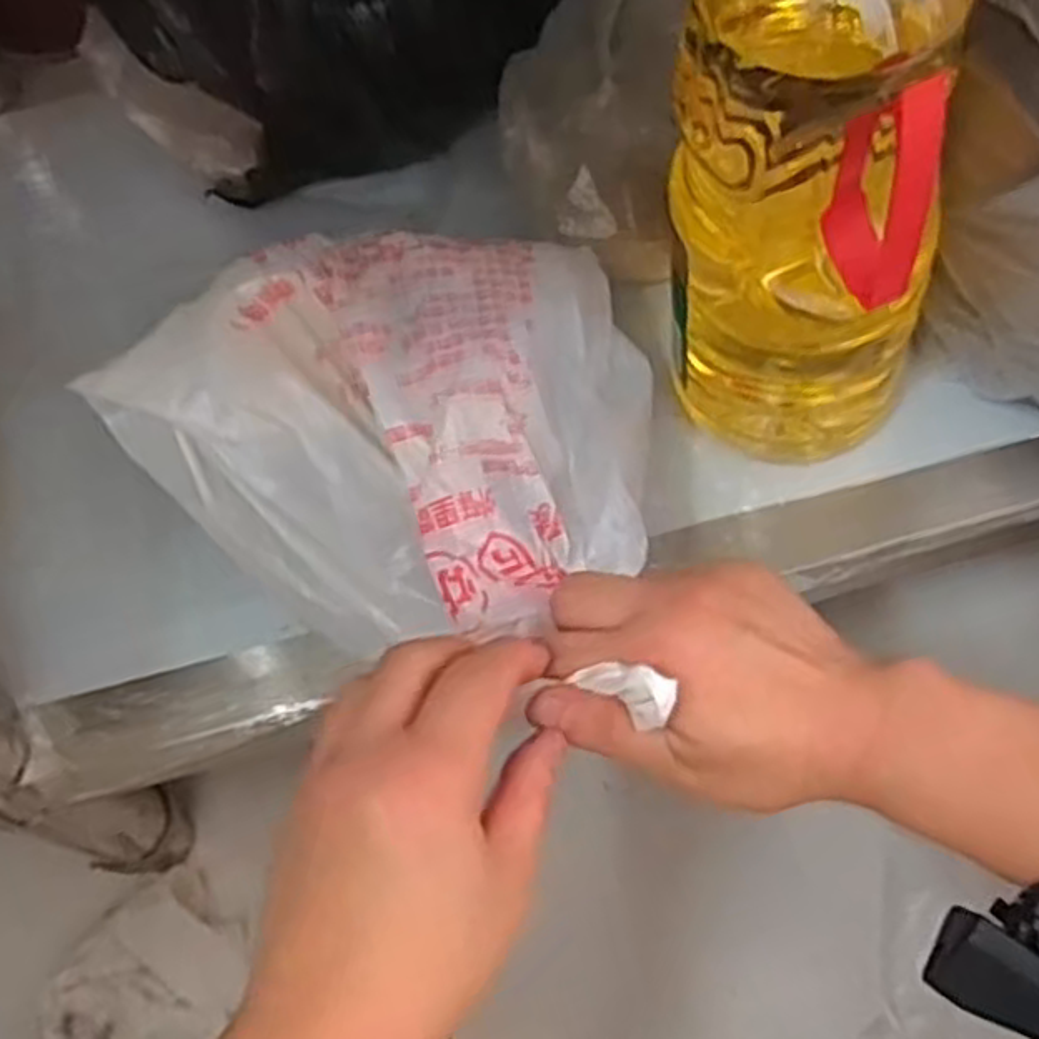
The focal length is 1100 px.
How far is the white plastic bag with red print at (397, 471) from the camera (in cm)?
43.1
